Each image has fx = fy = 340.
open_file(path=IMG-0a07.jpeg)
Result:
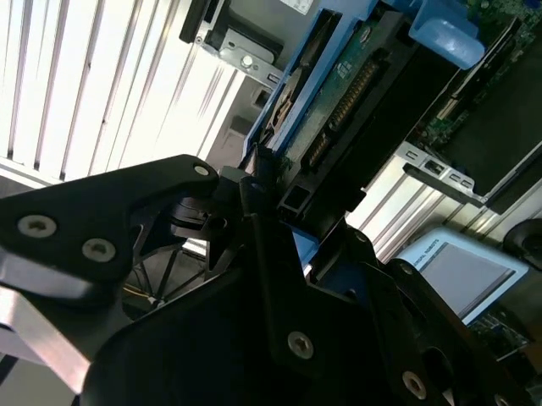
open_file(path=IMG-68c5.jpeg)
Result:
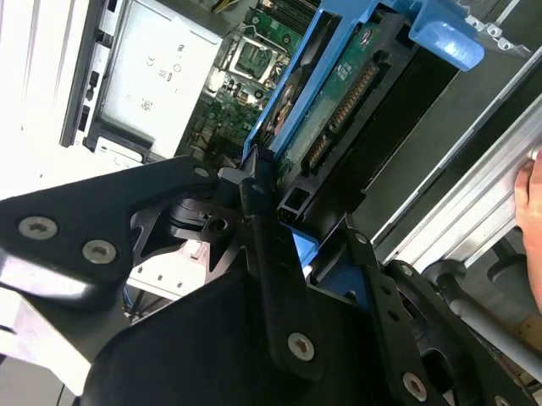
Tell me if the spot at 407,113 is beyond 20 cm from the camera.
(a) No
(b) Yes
(a) No
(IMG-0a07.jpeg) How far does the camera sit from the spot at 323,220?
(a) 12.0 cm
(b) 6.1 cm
(a) 12.0 cm
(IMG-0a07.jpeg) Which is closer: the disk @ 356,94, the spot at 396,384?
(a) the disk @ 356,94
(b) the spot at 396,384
(b) the spot at 396,384
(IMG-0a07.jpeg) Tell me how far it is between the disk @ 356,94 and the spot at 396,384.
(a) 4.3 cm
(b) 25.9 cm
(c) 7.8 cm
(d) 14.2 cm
(c) 7.8 cm
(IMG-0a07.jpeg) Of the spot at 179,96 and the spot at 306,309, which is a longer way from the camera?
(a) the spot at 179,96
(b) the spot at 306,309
(a) the spot at 179,96
